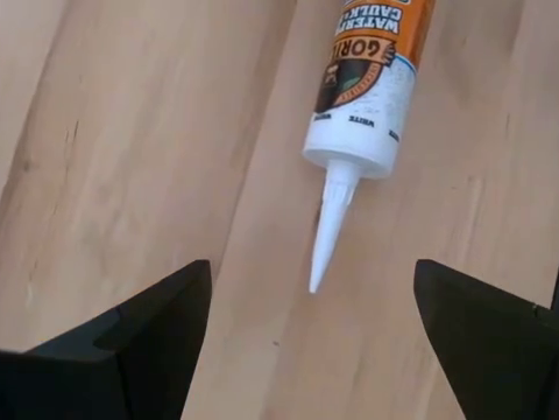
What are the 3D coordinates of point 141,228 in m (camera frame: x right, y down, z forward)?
(-0.081, 0.011, 0.222)

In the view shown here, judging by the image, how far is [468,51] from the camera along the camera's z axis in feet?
0.770

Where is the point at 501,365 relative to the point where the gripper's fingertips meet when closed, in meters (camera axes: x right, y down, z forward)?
(0.031, 0.009, -0.039)

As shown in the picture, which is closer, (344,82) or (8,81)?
(344,82)

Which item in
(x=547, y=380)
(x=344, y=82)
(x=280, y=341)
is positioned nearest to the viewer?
(x=547, y=380)

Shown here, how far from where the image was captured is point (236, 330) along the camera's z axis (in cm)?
21.8

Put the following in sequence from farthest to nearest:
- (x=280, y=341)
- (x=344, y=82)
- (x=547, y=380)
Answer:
(x=280, y=341) → (x=344, y=82) → (x=547, y=380)

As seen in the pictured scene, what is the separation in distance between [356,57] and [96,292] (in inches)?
7.61

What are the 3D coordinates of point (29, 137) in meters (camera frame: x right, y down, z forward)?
(-0.150, -0.044, 0.226)

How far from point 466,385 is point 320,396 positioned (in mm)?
151

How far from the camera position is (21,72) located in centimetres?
22.9

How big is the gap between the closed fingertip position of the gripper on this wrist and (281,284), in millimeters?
114

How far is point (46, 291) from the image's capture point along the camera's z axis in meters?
0.219

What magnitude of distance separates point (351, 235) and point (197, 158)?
0.336 ft

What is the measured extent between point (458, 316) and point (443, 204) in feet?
0.511

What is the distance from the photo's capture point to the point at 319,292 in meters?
0.220

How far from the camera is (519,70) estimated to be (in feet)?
0.769

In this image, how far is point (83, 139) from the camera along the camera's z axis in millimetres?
226

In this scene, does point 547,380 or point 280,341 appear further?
point 280,341

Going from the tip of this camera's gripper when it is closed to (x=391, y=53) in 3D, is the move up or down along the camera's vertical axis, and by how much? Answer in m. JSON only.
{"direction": "up", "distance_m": 0.097}

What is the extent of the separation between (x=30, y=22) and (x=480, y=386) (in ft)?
0.958

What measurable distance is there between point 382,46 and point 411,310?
0.146m

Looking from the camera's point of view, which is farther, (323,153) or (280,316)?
(280,316)

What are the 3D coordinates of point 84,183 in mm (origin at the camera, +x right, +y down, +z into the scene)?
(-116, -16, 224)

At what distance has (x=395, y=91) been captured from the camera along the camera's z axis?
185mm

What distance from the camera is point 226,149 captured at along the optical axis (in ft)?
0.744

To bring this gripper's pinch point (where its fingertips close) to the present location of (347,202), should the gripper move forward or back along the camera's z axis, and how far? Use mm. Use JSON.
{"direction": "forward", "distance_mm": 88}
